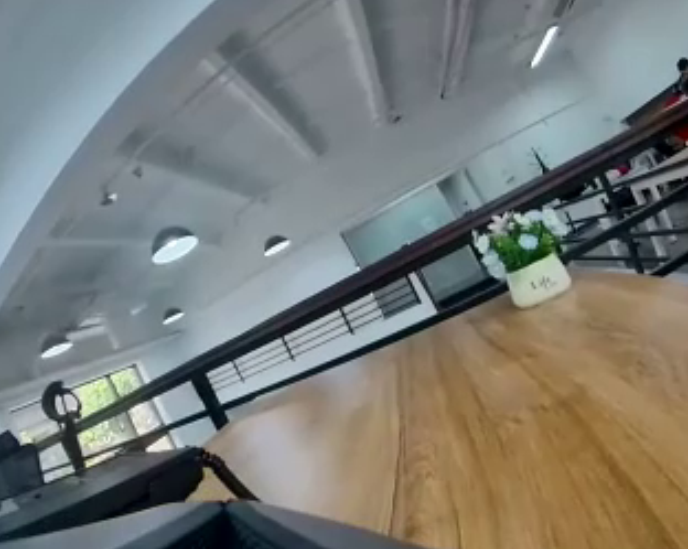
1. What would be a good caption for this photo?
A small pot of flowers sits on a wooden table beside a railing in a bright, airy interior.
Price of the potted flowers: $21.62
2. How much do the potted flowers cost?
$21.62
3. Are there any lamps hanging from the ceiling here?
Yes, several dome-shaped lamps hang from the ceiling.
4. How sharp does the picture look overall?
It looks rather soft and slightly blurry, with little fine detail.
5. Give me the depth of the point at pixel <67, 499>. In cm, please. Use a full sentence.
From the lens, the point at pixel <67, 499> is about 12.2 cm away.
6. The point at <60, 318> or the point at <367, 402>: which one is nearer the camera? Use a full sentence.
Between the point at <367, 402> and the point at <60, 318>, the nearer to the camera turns out to be the point at <367, 402>.
